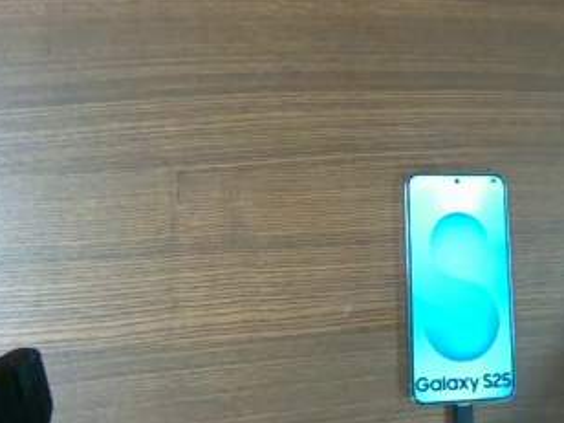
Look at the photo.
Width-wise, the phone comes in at 0.070 m.
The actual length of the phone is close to 0.145 m.
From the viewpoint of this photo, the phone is 0.382 m away.
